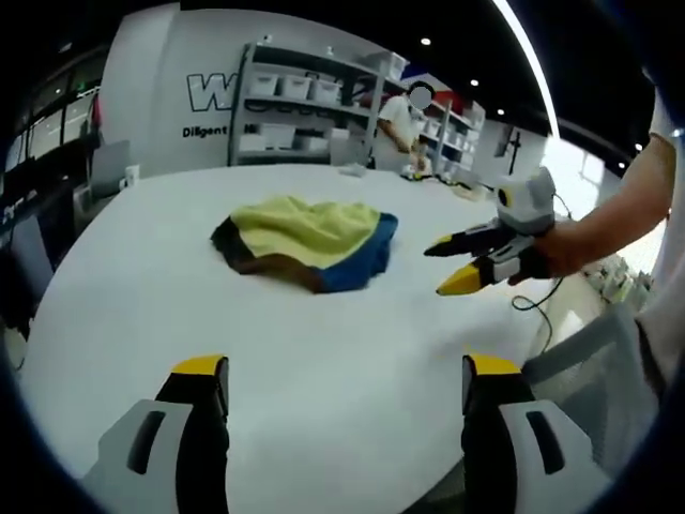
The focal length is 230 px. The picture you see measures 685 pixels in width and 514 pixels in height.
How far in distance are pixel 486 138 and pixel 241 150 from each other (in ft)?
17.494

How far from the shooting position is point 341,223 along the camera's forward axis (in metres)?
0.389

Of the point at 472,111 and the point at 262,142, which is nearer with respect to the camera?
the point at 262,142

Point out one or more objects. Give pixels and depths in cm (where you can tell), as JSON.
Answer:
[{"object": "table stand shelves", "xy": [310, 108]}, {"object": "white table", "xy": [322, 353], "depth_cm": 21.4}, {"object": "garment", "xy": [310, 241], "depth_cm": 36.6}]

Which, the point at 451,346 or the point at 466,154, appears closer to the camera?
the point at 451,346

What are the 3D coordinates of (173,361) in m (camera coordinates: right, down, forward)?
(-0.169, 0.103, 0.157)

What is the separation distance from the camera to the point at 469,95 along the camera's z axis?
3618mm

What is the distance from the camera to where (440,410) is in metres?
0.168

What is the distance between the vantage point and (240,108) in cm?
157.4

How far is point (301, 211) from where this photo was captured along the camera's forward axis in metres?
0.393

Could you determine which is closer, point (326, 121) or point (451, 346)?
point (451, 346)

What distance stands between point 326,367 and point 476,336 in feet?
0.679

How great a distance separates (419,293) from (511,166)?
85.89 inches

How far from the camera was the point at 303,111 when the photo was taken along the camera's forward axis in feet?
8.083

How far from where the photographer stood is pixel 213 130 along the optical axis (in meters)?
1.962

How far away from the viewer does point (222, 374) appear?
0.080m

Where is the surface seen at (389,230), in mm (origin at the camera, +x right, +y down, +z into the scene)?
(77, -47, 409)

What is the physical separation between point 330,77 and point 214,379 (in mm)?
3389
